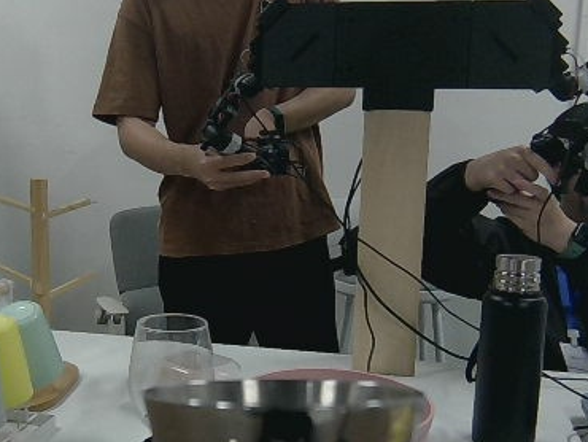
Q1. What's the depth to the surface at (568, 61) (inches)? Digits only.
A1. 44.0

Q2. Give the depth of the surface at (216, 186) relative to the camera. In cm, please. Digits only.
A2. 133.9

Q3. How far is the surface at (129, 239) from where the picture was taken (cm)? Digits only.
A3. 214.7

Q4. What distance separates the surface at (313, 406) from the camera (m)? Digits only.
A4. 0.148

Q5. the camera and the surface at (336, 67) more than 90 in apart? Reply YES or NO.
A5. NO

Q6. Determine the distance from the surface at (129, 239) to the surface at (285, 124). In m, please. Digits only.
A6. 0.825

